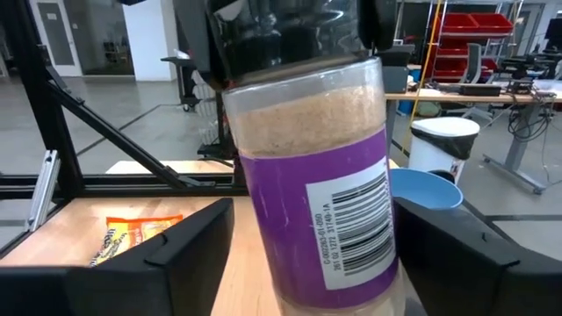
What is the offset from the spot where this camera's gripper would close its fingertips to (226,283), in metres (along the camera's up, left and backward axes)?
(-0.152, 0.087, -0.277)

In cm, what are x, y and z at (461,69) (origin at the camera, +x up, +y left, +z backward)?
(131.2, -261.6, -410.3)

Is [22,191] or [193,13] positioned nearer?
[193,13]

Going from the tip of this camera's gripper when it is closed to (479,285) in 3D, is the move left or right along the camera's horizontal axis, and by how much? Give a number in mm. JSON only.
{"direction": "right", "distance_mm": 34}

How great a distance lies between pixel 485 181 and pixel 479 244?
3001mm

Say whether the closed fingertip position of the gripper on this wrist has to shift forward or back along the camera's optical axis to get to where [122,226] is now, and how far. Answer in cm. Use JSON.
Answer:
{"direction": "forward", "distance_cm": 33.0}

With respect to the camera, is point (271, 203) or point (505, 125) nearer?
point (271, 203)

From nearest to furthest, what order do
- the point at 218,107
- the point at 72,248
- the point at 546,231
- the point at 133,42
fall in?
1. the point at 72,248
2. the point at 546,231
3. the point at 218,107
4. the point at 133,42

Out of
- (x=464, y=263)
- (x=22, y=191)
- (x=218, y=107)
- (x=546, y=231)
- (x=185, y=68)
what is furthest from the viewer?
(x=185, y=68)

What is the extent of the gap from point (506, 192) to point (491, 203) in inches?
11.23

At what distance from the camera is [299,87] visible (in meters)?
0.069

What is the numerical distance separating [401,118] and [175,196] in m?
3.599

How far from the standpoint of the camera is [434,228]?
78mm

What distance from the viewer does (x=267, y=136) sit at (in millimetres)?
74

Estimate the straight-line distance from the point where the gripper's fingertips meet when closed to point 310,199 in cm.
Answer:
3.4

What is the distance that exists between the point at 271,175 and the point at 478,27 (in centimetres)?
518.1

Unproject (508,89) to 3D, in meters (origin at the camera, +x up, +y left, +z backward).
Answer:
(0.530, -1.706, -2.111)

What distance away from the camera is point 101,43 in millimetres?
5165

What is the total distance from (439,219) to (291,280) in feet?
0.156

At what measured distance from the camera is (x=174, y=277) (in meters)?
0.061

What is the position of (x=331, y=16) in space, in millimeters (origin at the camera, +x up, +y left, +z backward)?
(35, -12, -70)

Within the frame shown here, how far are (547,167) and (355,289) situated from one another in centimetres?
367.9

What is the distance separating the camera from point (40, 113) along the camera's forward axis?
1.663 ft

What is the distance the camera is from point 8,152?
108.81 inches

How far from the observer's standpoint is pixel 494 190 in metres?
2.347

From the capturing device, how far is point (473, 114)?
3779 millimetres

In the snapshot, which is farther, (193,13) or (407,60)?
(407,60)
